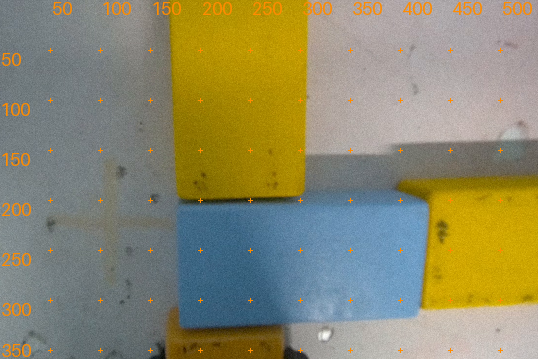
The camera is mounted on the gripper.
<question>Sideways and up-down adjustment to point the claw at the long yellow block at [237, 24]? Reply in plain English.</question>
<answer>2 mm to the right and 82 mm up to line up with the long yellow block at [237, 24].</answer>
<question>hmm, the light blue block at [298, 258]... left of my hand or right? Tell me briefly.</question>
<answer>Looks like right.</answer>
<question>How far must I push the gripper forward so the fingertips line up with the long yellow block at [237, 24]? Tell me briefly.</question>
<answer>The long yellow block at [237, 24]: 10 mm.</answer>
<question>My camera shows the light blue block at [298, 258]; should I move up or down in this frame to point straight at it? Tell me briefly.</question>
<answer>Up, toward the light blue block at [298, 258].</answer>
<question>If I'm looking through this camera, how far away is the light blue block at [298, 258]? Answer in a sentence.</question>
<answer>The camera is 75 mm from the light blue block at [298, 258].</answer>
